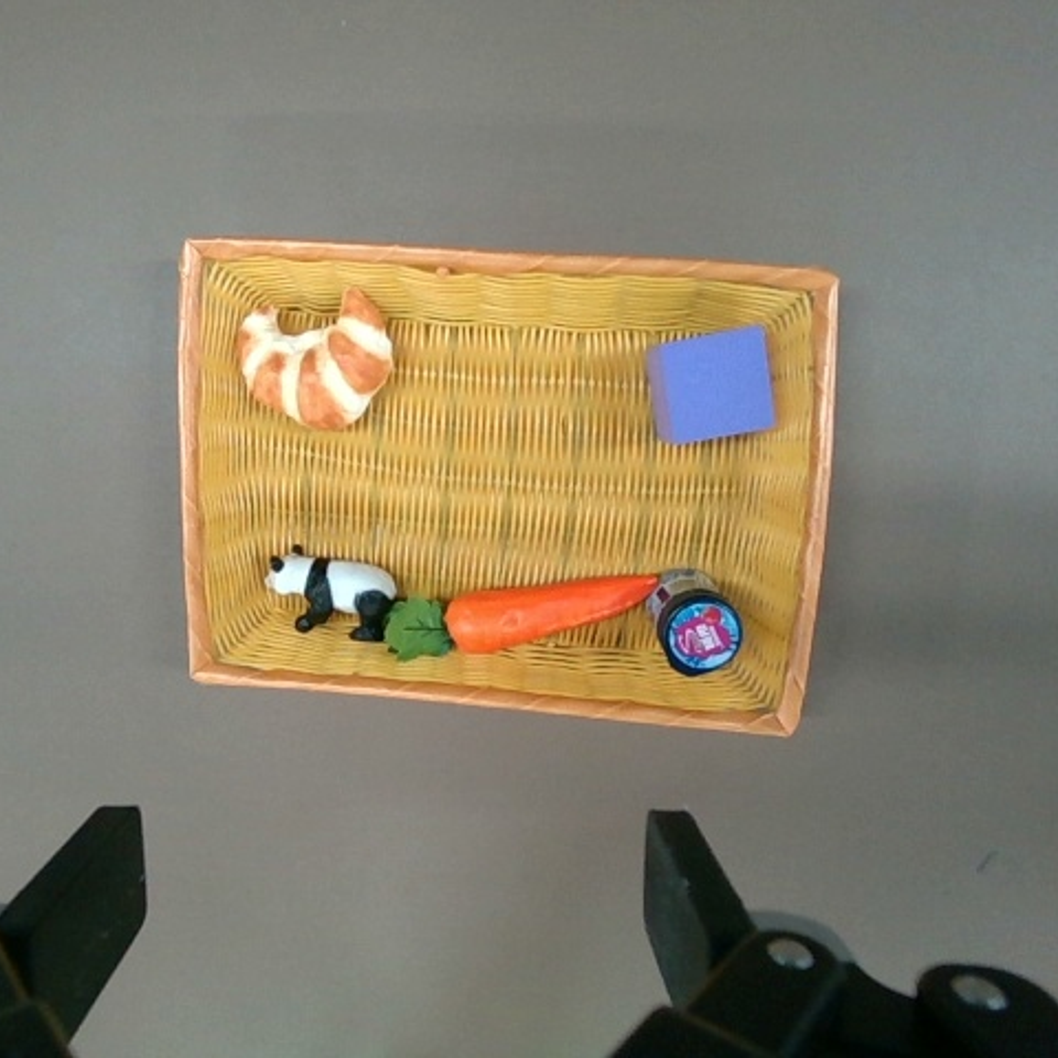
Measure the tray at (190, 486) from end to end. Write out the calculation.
Physical size ≈ 39.9 cm
Edges: (182, 469), (827, 502)
Size in pixels = √((827 - 182)² + (502 - 469)²) = 646 px
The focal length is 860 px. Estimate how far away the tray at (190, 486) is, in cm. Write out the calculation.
Depth = focal length · physical size / size in pixels = 860 · 39.9 / 646 = 53.1 cm
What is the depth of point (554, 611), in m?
0.57
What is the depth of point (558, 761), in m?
0.61
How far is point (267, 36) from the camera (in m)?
0.56
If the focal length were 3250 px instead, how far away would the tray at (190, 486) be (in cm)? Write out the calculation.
Depth = focal length · physical size / size in pixels = 3250 · 39.9 / 646 = 200.7 cm
